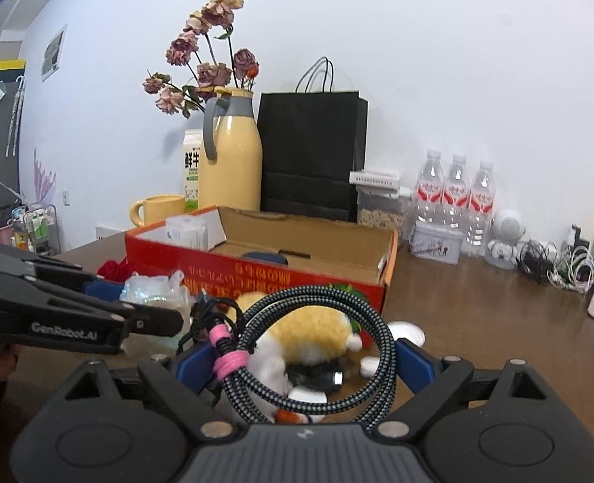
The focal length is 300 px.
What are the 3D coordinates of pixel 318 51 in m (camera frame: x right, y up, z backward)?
(0.052, 0.505, -0.681)

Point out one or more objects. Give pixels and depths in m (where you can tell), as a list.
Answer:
- coiled braided cable (370, 322)
- yellow jug (231, 167): 0.580 m

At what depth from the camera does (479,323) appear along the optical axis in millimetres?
324

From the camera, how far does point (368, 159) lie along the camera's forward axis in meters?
0.708

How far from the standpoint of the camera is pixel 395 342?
0.400 ft

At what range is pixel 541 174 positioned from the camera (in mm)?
531

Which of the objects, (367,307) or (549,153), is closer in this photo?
(367,307)

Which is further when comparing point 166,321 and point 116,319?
point 166,321

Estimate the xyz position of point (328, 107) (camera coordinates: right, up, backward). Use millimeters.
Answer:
(66, 292, -609)

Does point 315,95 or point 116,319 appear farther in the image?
point 315,95

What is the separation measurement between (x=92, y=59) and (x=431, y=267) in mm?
1694

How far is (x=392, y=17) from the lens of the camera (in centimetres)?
58.1

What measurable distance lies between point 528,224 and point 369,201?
412 millimetres

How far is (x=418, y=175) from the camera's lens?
0.661 metres

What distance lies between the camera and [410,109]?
634mm

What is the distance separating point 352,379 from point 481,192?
1.789ft

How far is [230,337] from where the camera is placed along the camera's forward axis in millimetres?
124
